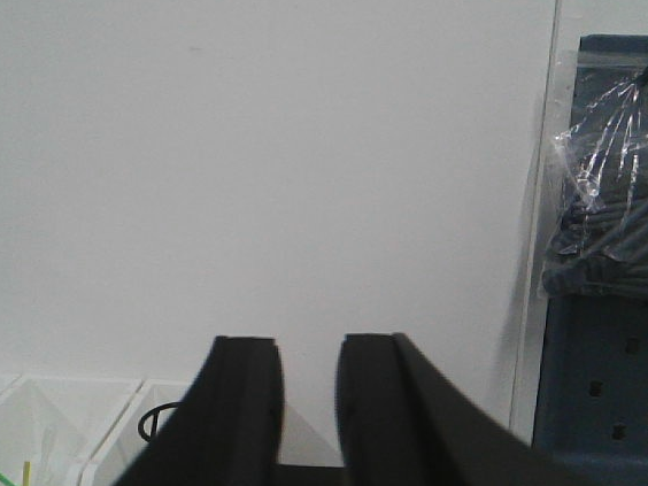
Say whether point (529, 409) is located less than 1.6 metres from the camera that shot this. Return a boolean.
true
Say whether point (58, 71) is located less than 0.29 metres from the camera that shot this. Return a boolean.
false
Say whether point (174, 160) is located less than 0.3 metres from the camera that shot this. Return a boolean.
false
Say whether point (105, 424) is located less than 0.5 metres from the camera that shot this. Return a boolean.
false
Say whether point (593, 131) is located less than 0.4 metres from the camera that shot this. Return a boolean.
false
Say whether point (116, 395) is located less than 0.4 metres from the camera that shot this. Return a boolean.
false
